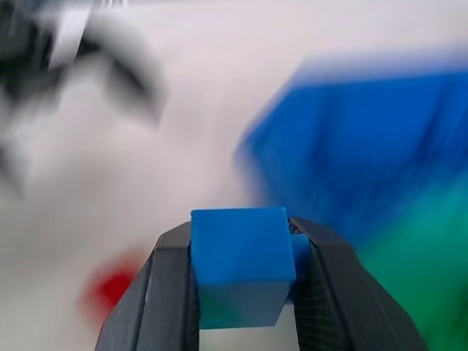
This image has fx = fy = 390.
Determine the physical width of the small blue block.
0.020 m
